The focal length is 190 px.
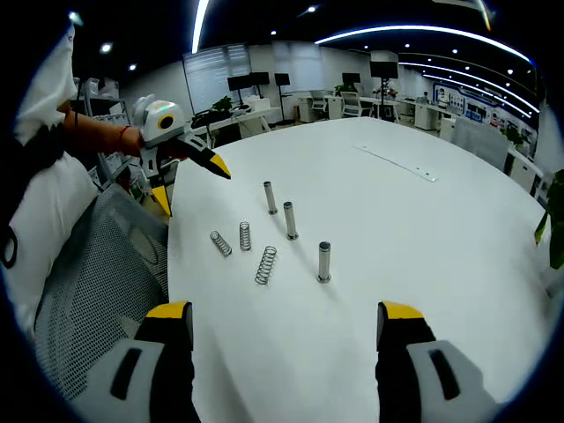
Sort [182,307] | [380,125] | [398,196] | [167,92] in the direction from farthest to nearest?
[167,92], [380,125], [398,196], [182,307]

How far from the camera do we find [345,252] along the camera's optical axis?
0.237 metres

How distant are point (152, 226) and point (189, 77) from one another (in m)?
4.742

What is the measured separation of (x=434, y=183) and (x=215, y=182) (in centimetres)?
56.8

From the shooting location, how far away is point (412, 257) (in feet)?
0.679

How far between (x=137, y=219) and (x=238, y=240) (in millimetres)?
222

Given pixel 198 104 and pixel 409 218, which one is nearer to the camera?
pixel 409 218

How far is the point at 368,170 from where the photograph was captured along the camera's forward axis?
41.4 centimetres

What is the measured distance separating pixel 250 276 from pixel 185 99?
4.802m

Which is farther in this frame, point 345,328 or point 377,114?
point 377,114

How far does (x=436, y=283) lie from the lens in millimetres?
168

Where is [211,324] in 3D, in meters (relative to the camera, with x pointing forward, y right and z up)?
(0.177, -0.086, -0.123)

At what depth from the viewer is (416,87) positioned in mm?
4277

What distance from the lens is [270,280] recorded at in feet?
0.721

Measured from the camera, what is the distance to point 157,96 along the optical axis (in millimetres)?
2872

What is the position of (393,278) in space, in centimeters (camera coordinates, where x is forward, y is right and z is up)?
(19.2, 13.2, -7.3)

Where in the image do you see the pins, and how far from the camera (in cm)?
(289,220), 25.1 cm

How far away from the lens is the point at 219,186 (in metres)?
0.448
